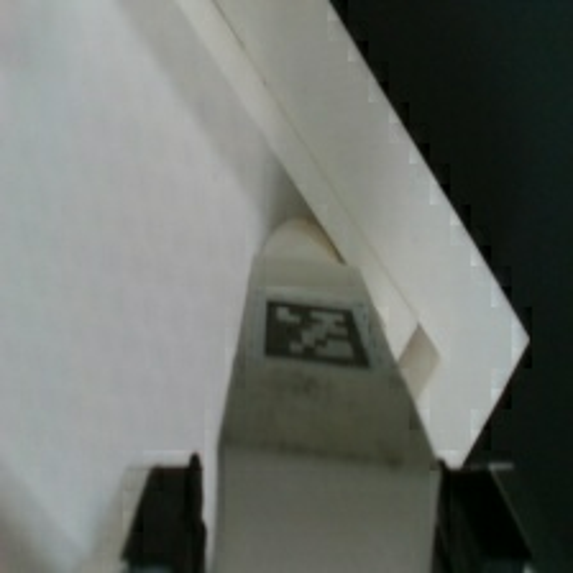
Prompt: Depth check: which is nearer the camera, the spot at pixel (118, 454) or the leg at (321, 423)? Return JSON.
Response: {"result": "leg at (321, 423)"}

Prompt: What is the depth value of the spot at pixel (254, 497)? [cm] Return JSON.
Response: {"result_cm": 5.6}

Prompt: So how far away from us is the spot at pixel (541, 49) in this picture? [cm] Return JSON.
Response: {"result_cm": 13.8}

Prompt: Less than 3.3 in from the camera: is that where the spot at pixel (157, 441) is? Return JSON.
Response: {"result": false}

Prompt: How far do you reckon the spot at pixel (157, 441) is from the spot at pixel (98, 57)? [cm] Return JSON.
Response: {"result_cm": 8.2}

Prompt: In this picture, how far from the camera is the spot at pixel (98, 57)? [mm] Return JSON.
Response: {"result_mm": 138}

